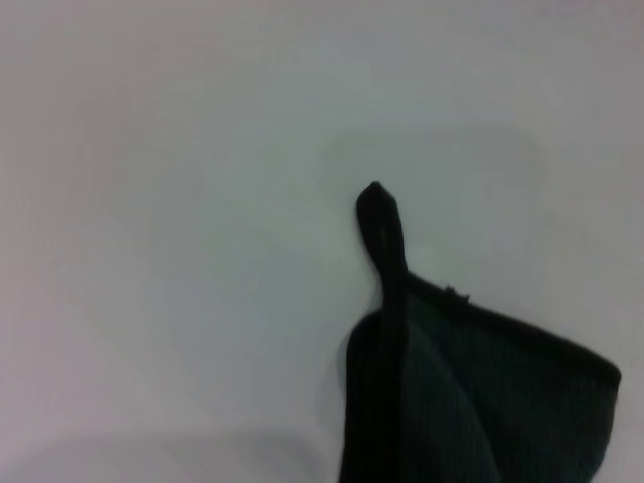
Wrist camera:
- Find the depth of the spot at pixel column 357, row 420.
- 21.3 centimeters
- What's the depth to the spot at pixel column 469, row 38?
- 31.7 centimeters
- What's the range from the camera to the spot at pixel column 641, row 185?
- 28.1 centimeters
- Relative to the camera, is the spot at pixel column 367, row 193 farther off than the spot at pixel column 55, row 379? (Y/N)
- Y
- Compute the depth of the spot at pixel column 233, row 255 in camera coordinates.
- 23.7 centimeters
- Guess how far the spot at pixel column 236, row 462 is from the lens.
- 20.2 centimeters
